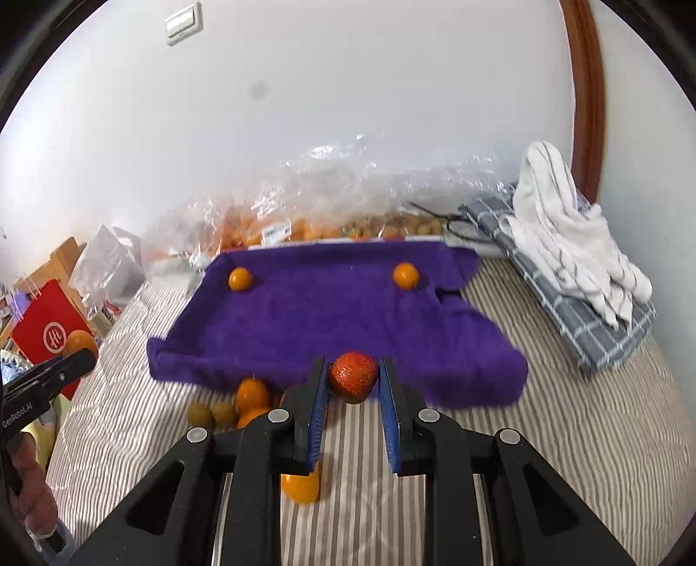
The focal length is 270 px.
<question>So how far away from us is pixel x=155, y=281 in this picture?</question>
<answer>around 43.6 cm</answer>
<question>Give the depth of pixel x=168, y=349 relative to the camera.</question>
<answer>around 24.4 cm</answer>
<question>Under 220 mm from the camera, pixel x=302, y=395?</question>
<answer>yes</answer>
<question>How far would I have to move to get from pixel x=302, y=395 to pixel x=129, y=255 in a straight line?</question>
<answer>around 67.5 cm</answer>
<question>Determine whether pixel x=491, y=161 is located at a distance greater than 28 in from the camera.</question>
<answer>no</answer>
